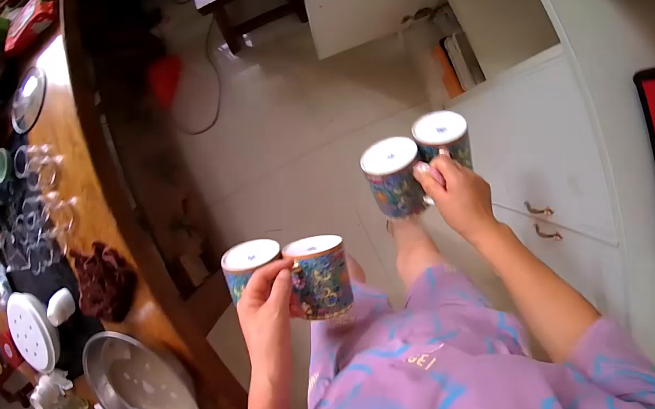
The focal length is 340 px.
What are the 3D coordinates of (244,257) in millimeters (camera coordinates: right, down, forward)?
(-121, 73, 466)

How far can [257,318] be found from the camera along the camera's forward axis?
0.351 m

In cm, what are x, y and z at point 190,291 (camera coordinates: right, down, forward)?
(-37.8, 22.3, 83.2)

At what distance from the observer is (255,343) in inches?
13.42

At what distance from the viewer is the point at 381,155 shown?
49.7 centimetres

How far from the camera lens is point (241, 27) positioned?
3.346 ft

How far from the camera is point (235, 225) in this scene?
4.103 feet

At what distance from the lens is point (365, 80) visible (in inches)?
46.82

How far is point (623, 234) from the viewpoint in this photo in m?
0.389

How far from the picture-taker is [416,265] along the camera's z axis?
0.735 meters

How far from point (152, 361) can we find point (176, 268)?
0.325 metres

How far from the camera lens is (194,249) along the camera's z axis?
96.9 cm

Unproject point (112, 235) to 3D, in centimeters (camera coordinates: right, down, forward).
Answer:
(-41.3, 4.7, 53.8)
